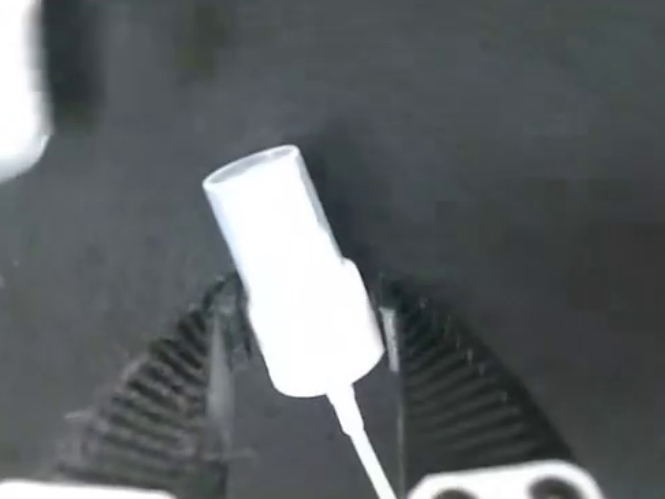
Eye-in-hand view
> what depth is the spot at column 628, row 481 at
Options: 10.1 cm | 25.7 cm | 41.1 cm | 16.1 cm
16.1 cm
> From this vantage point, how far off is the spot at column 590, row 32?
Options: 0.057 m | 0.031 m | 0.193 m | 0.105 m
0.105 m
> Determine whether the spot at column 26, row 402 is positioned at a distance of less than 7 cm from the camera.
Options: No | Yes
No
